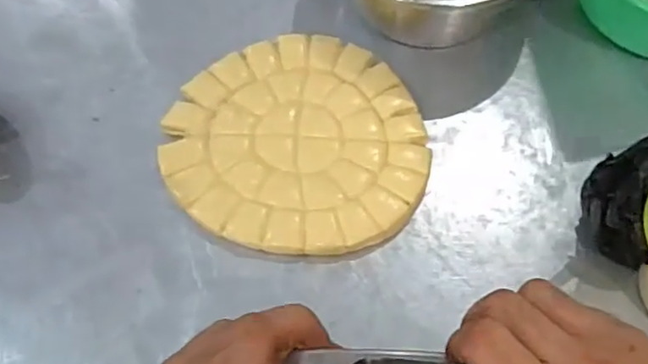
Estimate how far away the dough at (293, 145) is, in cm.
70.0
